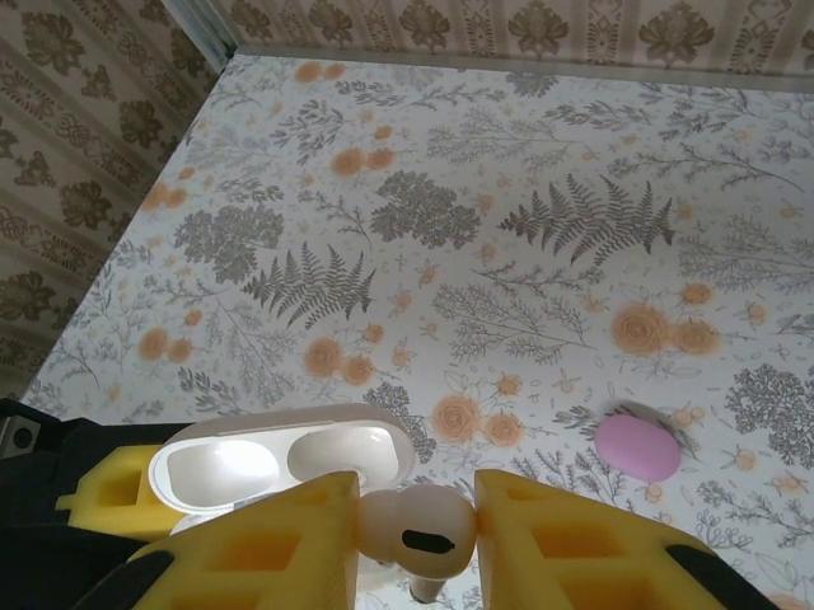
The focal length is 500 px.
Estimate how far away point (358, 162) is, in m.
0.581
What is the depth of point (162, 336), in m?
0.563
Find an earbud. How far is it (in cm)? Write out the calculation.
Position in the image: (420, 528)
Edges: (374, 492), (463, 568)
Apparent size = sqrt((463 - 374)**2 + (568 - 492)**2) = 117 px
True size ~ 2.0 cm
Depth = focal length * true size / apparent size = 500 * 2.0 / 117 = 8.5 cm
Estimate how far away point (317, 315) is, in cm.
51.4
